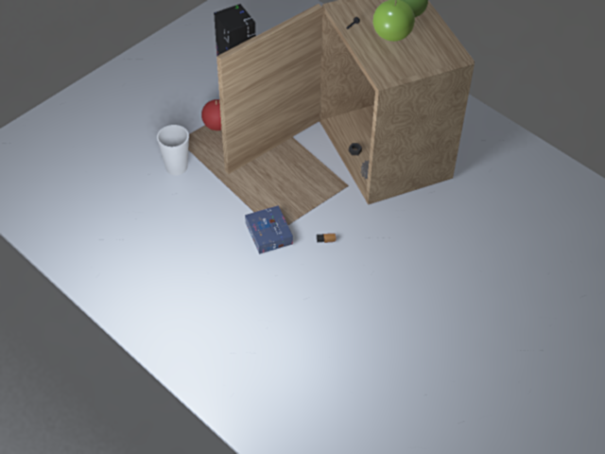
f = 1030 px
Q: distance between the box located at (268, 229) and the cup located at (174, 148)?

approx. 0.26m

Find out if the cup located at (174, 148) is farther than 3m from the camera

no

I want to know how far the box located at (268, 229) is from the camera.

approx. 2.10m

